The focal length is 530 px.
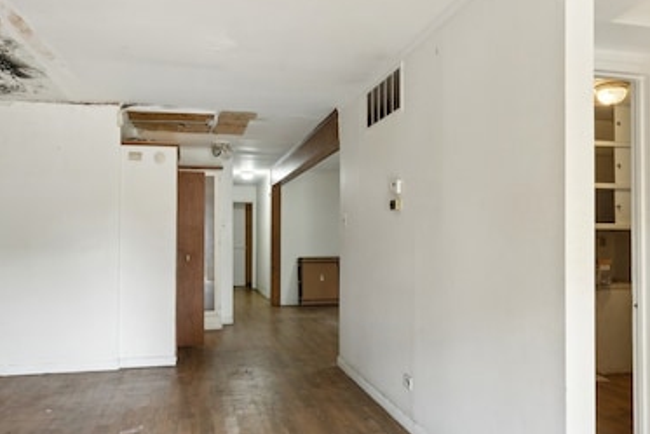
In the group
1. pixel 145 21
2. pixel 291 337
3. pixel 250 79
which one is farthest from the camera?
pixel 291 337

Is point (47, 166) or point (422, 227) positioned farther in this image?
point (47, 166)

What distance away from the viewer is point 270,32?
3230 millimetres

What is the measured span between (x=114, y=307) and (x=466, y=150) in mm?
3760

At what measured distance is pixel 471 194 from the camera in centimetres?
267

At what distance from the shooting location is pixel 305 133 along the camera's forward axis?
20.9 feet

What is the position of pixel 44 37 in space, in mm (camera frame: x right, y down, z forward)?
(-1726, -1104, 3315)

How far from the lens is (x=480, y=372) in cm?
259

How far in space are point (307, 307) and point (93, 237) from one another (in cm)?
468

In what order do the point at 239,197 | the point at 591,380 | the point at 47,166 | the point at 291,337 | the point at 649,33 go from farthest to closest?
the point at 239,197
the point at 291,337
the point at 47,166
the point at 649,33
the point at 591,380

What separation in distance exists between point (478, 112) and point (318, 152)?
3.72 metres

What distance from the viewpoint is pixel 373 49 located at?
11.6ft

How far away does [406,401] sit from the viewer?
11.6ft

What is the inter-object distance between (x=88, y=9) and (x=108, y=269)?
9.13 ft

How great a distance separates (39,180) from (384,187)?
10.5 feet

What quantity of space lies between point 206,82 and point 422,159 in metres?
1.98

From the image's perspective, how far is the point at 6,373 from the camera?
477cm

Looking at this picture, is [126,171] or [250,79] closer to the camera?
[250,79]

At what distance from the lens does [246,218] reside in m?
12.0

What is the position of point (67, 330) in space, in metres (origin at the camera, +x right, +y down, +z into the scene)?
(-2.38, 1.04, 4.94)

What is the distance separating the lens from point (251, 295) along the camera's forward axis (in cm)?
1092

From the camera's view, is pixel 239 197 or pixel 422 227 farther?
pixel 239 197

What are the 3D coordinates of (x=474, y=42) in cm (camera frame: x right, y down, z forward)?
(75, -87, 267)
